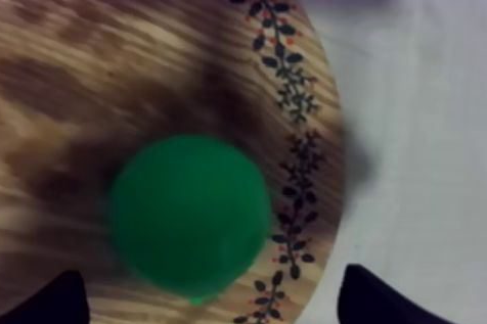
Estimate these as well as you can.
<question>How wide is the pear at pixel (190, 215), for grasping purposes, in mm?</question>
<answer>Maybe 60 mm.</answer>
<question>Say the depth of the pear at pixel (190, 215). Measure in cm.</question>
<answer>About 14 cm from the camera.</answer>
